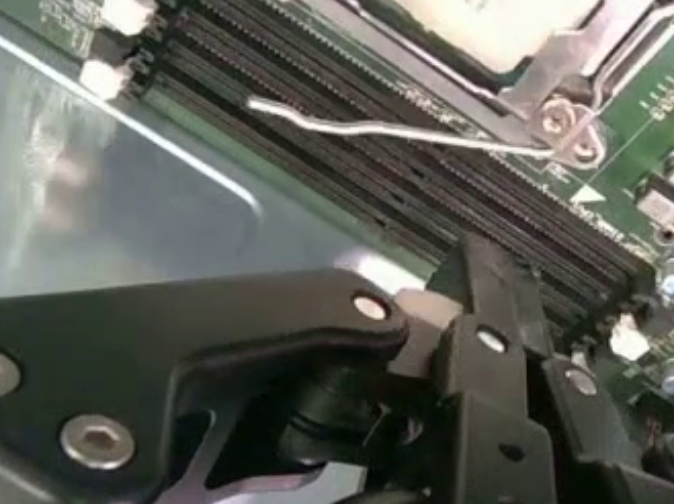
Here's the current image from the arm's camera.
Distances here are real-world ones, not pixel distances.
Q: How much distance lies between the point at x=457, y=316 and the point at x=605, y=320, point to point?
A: 10.9 centimetres.
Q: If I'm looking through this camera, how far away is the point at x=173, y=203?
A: 21.8 centimetres.
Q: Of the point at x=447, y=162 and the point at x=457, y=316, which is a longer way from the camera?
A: The point at x=447, y=162.
